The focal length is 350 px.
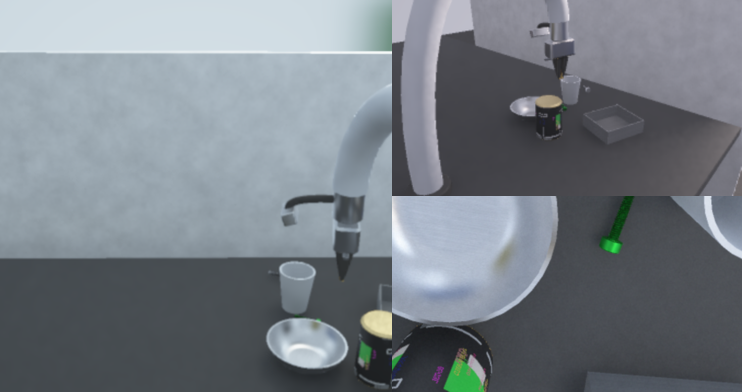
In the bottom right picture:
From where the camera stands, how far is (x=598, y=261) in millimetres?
257

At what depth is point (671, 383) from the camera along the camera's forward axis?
296mm

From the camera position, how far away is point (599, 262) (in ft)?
0.845

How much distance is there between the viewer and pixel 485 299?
0.768 feet

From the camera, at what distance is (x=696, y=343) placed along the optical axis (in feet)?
0.955

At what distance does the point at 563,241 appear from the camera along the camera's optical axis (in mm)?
249

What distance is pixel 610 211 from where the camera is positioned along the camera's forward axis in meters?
0.243

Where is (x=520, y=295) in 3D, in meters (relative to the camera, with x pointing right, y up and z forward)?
(-0.029, -0.001, 0.220)

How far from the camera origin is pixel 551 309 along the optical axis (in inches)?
10.65

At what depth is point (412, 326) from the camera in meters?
0.269
